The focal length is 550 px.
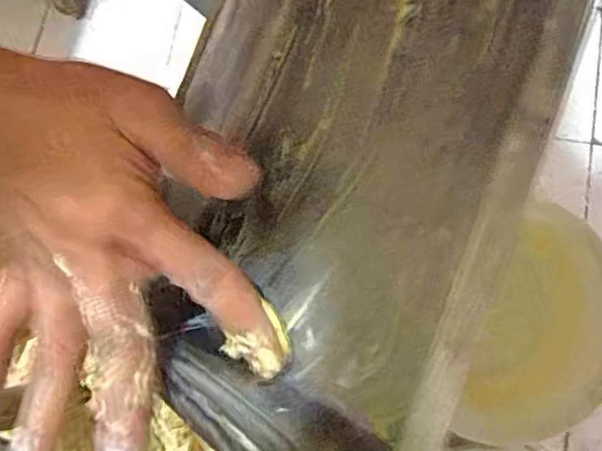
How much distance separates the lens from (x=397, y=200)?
0.727 ft

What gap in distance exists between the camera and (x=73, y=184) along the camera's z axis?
0.24m

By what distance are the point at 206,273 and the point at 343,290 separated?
0.194 ft

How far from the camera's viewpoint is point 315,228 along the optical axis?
24.9cm

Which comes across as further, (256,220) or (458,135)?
(256,220)

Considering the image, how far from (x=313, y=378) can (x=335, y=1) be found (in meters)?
0.18

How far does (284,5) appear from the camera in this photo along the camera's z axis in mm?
280

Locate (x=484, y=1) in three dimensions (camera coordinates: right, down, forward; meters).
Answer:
(0.074, -0.090, 0.203)

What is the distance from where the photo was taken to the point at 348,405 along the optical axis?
0.711 ft

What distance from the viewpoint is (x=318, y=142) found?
0.844 feet

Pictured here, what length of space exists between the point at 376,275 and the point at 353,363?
0.04 metres

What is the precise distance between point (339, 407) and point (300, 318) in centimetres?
4.2

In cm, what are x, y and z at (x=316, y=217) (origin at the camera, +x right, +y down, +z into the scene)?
(0.9, -0.4, 25.0)

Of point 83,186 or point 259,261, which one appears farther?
point 259,261

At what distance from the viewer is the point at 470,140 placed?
201mm

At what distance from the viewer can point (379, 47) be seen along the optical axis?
23.8cm

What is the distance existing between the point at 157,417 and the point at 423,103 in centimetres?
43.8

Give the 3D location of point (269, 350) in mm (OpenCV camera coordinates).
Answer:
(-11, 51, 239)

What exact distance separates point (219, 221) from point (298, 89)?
78 mm

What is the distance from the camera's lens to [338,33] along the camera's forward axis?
25.7 centimetres

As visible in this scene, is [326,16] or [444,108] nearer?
[444,108]

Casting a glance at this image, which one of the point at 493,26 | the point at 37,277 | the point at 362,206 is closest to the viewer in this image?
the point at 493,26

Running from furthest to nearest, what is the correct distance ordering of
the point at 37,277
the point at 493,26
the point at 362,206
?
the point at 37,277, the point at 362,206, the point at 493,26
